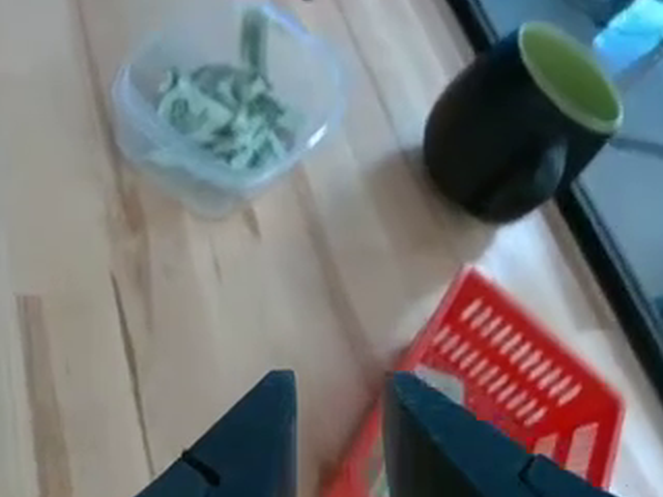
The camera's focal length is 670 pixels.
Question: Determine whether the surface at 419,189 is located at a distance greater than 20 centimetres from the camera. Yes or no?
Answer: yes

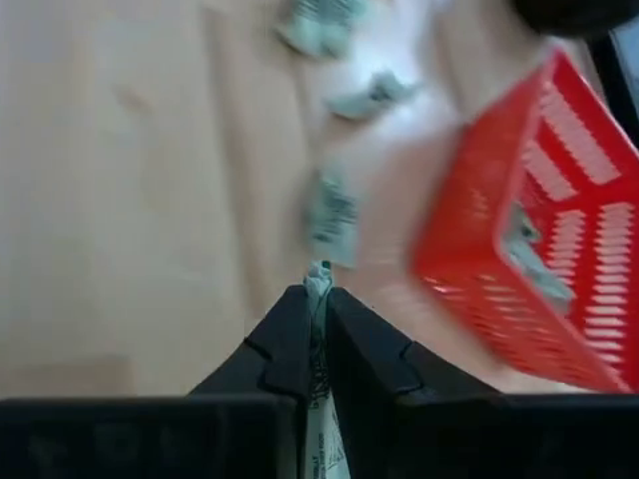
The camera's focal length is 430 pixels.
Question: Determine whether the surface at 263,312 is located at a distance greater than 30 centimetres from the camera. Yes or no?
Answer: no

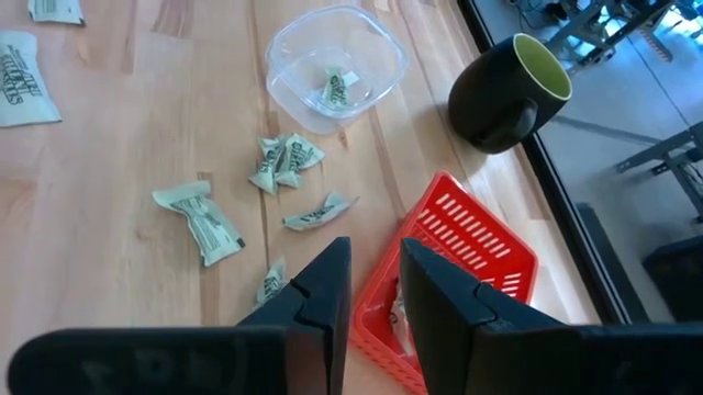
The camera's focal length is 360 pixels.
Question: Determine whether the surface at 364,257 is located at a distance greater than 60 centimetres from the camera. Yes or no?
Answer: no

